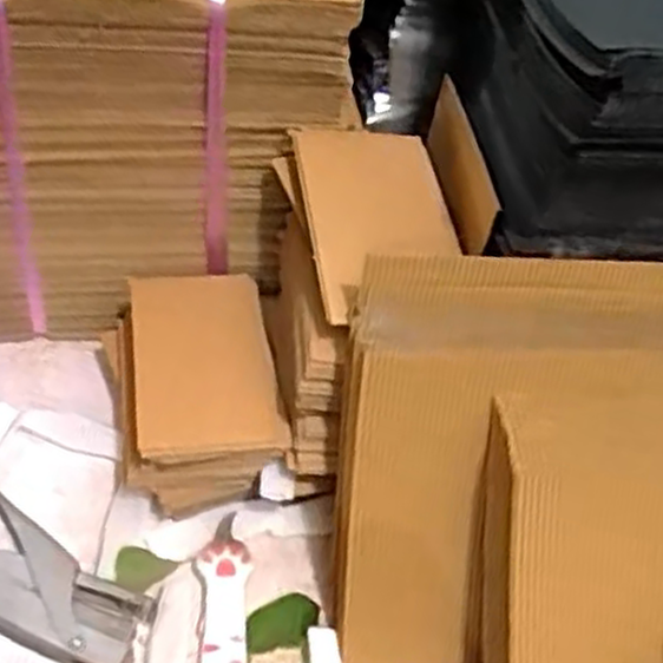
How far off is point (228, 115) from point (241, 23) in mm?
64

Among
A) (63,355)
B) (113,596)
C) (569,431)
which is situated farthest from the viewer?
(63,355)

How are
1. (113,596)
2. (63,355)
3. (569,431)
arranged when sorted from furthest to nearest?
(63,355) > (113,596) > (569,431)

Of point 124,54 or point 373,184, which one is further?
point 373,184

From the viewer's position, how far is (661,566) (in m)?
0.52

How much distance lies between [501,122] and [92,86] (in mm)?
259

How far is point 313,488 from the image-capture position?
1.927ft

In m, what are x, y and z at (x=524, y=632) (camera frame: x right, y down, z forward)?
(0.101, 0.159, 0.503)

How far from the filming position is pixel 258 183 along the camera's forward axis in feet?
2.04

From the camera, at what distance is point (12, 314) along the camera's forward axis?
672mm

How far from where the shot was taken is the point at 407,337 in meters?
0.47

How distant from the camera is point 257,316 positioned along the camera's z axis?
2.173ft

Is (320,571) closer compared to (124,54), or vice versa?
(124,54)

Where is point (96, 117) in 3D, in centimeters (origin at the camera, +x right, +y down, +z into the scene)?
(-14.9, -13.6, 56.5)

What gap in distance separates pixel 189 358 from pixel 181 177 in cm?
14.4

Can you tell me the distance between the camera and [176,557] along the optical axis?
1.959ft

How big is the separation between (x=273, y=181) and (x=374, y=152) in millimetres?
72

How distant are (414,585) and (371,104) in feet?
1.17

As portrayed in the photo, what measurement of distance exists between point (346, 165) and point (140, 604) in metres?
0.31

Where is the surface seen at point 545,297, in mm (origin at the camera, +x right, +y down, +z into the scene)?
(116, -19, 502)

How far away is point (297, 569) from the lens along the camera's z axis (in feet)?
1.99

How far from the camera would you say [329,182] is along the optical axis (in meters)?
0.61

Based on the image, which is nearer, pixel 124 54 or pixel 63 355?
pixel 124 54
